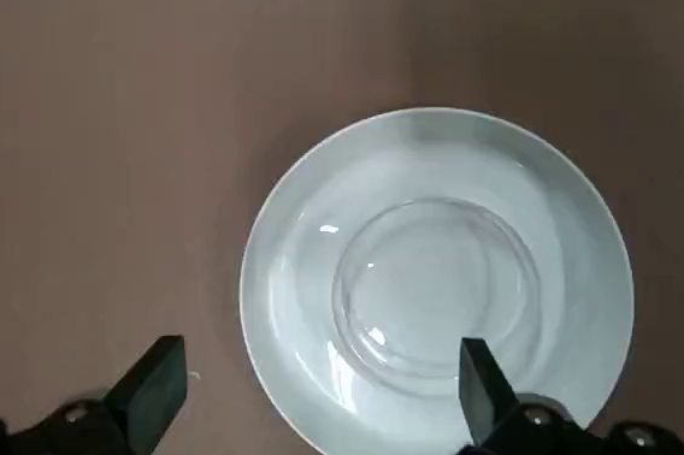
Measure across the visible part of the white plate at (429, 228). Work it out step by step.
Physical size ~ 18.5 cm
Edges: (247, 345), (616, 227)
Apparent size = sqrt((616 - 247)**2 + (345 - 227)**2) = 387 px
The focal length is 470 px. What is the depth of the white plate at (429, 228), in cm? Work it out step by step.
Depth = focal length * physical size / apparent size = 470 * 18.5 / 387 = 22.5 cm
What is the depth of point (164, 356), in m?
0.126
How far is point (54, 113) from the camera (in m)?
0.256
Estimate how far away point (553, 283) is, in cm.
22.7
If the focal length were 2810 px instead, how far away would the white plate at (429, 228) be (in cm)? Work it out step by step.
Depth = focal length * physical size / apparent size = 2810 * 18.5 / 387 = 134.3 cm
